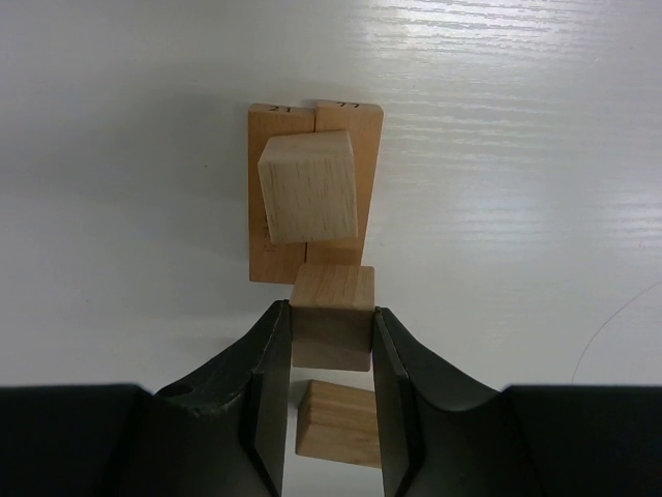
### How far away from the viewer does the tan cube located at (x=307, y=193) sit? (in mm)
129 mm.

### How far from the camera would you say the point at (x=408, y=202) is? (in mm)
180 mm.

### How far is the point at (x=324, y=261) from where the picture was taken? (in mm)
172 mm.

